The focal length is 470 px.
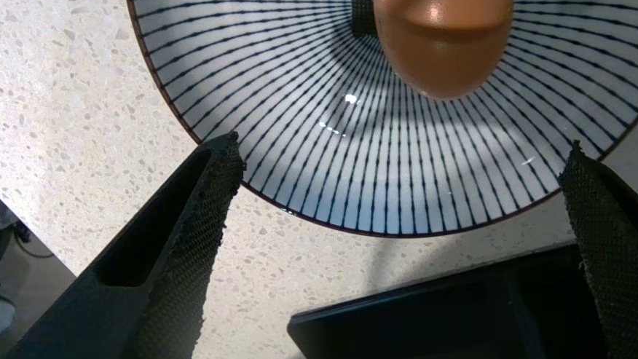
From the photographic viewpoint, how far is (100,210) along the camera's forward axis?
0.833 feet

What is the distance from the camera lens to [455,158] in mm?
196

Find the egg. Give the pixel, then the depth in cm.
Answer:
(443, 8), 13.2 cm

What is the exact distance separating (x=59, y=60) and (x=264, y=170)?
0.100m

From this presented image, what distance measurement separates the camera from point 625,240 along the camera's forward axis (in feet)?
0.286

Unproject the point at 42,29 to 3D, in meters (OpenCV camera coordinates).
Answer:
(-0.113, -0.062, 0.203)

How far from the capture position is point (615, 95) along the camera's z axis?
0.159m

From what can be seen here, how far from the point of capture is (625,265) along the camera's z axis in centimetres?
8.7

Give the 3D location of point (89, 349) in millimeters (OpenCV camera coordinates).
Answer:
(-32, 24, 68)

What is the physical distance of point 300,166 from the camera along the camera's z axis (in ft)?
0.663

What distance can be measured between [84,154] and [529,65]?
204 mm

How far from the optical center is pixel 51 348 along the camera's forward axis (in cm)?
6.8

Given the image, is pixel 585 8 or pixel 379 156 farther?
pixel 379 156

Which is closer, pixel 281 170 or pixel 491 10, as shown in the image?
pixel 491 10

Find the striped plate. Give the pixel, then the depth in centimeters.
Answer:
[239, 52], 18.6 centimeters

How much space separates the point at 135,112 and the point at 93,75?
0.073ft

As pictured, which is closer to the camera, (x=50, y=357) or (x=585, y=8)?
(x=50, y=357)

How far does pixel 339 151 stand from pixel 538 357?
18.1cm

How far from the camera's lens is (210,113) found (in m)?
0.187
